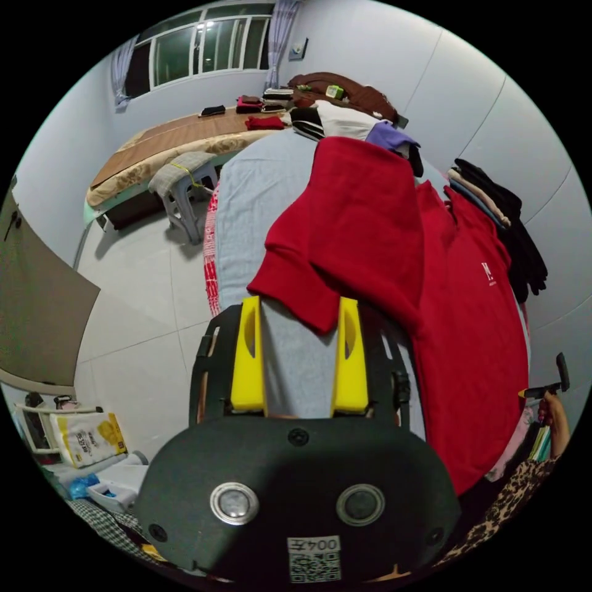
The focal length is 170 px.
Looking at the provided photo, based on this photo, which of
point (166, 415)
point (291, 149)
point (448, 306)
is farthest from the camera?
point (166, 415)

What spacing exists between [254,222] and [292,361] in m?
0.204

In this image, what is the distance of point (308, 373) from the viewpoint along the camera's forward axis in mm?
183

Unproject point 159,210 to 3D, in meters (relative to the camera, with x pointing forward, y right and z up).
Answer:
(1.208, -1.354, 0.897)

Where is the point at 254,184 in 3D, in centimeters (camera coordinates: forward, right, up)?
(27.8, -8.4, 22.4)

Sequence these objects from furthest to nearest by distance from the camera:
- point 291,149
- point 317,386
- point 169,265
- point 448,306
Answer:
point 169,265 → point 291,149 → point 448,306 → point 317,386

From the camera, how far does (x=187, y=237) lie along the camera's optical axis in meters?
1.154

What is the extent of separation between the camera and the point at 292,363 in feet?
0.605

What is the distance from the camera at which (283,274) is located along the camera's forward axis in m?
0.200

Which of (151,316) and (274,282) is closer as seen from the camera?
(274,282)

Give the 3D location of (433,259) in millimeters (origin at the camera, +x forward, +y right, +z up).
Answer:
(284, 270, 89)

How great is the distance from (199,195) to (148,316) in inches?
41.90

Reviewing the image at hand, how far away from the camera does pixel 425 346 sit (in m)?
0.188

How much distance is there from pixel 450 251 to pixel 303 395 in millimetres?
442

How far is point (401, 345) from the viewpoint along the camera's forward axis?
0.203 metres

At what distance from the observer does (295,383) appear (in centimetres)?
17.7

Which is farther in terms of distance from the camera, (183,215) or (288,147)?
(183,215)

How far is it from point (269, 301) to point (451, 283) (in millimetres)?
358

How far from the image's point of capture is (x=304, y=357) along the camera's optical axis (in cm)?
18.9

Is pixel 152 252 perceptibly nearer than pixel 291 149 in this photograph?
No

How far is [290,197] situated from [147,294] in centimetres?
130.3

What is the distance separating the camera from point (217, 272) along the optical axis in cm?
20.6

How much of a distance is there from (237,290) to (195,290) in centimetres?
104.4
